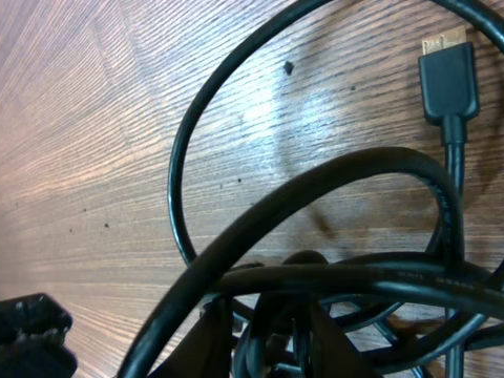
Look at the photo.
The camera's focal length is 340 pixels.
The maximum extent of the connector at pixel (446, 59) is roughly thirty-five millimetres.
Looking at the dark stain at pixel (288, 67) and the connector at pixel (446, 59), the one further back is the dark stain.
